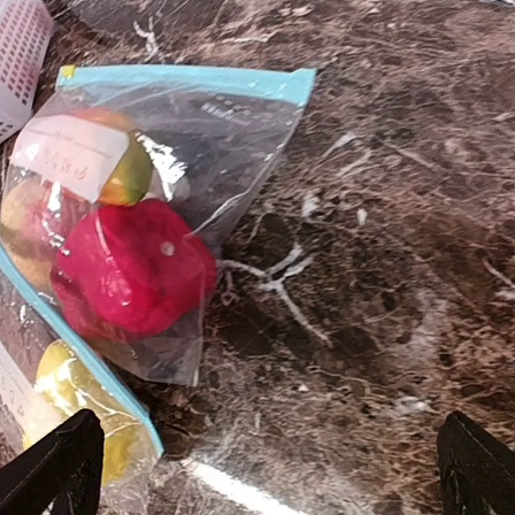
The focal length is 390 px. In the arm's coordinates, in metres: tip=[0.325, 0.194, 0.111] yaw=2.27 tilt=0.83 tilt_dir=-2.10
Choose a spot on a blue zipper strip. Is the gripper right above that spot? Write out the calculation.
Blue zipper strip: pixel (94, 364)
Spot straight below the gripper: (343, 403)
Gap right in the picture ~ -0.093 m
Gap up in the picture ~ 0.017 m
Picture right, in the arm's axes = (cos(yaw), sin(yaw)) = (cos(2.27), sin(2.27)) = (-0.644, 0.765)
Picture up, in the arm's axes = (-sin(yaw), cos(yaw)) = (-0.765, -0.644)
Move = gap right * picture right + gap up * picture up = -0.093 * (-0.644, 0.765) + 0.017 * (-0.765, -0.644) = (0.047, -0.082) m
New position = tip + move = (0.325, 0.194) + (0.047, -0.082) = (0.372, 0.112) m
Length of the move = sqrt(0.047**2 + (-0.082)**2) = 0.095 m
Lined up (within 0.02 m)? 0.095 >= 0.02, so no
